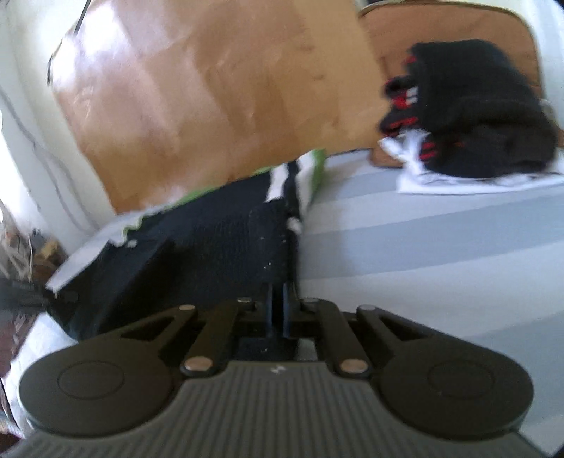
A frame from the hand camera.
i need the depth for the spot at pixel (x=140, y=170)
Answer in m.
About 0.571 meters

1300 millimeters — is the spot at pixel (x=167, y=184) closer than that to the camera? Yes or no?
Yes

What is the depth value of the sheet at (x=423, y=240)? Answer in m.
About 0.181 meters

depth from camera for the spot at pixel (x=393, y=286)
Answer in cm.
About 16.0 centimeters

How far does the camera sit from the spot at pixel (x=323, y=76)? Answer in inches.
About 13.6 inches

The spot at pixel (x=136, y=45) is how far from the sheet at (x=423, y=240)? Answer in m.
About 0.576 meters

